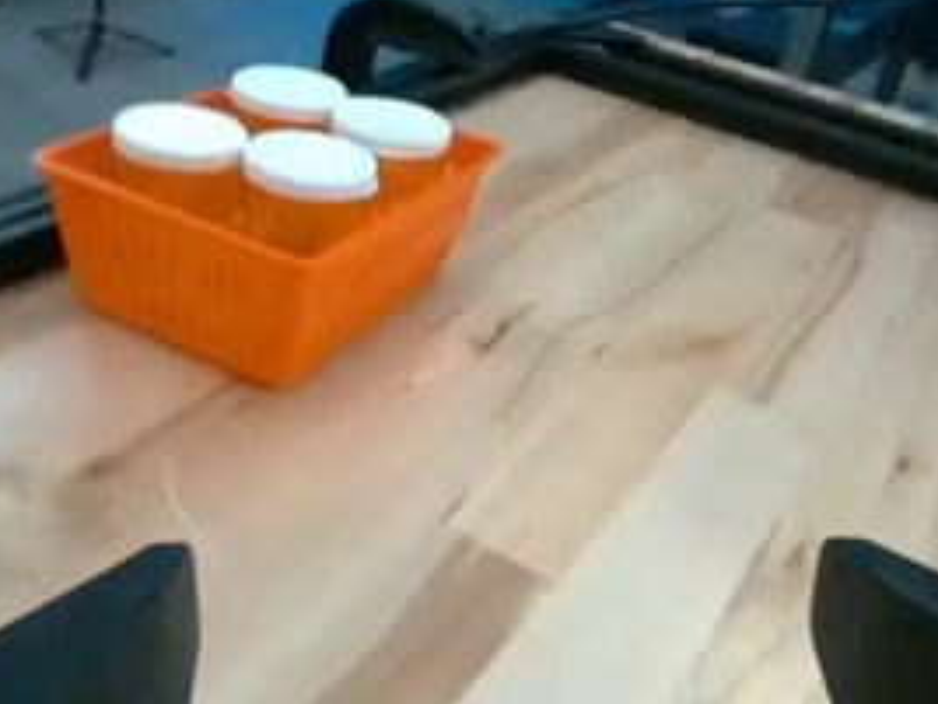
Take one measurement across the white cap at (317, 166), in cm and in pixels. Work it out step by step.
Physical size: about 4.4 cm
Edges: (246, 166), (376, 166)
Size in pixels = 376 - 246 = 130 px
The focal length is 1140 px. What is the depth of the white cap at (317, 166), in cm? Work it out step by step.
Distance = focal length * physical size / size in pixels = 1140 * 4.4 / 130 = 38.6 cm
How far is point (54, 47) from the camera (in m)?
3.047
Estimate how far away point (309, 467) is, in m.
0.351
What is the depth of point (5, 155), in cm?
244.8
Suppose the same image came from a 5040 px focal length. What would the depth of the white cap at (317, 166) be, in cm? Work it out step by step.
Distance = focal length * physical size / size in pixels = 5040 * 4.4 / 130 = 170.6 cm
